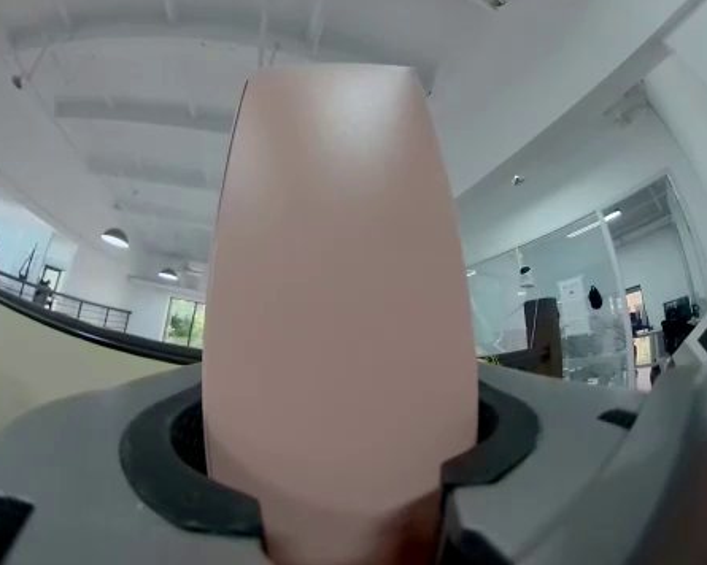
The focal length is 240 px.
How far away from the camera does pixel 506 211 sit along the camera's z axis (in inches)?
124.52

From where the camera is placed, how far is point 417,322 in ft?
0.239

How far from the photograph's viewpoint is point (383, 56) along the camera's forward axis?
172.2 centimetres

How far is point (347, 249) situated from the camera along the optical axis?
0.241ft

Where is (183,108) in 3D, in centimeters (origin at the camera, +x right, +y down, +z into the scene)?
(-219.2, -216.6, 211.6)

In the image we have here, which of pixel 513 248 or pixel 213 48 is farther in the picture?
pixel 513 248

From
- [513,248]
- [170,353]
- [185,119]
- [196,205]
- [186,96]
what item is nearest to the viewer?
[170,353]

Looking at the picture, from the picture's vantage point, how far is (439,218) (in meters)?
0.077

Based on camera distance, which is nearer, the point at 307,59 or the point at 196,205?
the point at 307,59

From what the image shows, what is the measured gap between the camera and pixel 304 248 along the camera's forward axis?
0.237 feet

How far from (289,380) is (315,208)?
0.053 metres

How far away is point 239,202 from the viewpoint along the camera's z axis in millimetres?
72

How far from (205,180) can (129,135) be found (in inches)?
56.06

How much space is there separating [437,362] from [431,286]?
0.92 inches

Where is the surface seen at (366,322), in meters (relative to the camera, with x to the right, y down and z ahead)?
(0.004, 0.012, 0.071)

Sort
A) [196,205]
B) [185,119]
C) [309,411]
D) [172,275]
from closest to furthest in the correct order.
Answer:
[309,411], [185,119], [196,205], [172,275]

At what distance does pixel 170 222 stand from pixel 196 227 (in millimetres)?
564

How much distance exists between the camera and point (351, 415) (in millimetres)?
69

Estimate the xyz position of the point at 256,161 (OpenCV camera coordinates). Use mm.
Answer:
(-35, -43, 74)

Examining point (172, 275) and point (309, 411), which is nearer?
point (309, 411)

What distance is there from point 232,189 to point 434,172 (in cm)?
7.3

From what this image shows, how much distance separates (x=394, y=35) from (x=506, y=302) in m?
3.714

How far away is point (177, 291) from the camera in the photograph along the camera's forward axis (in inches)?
205.09
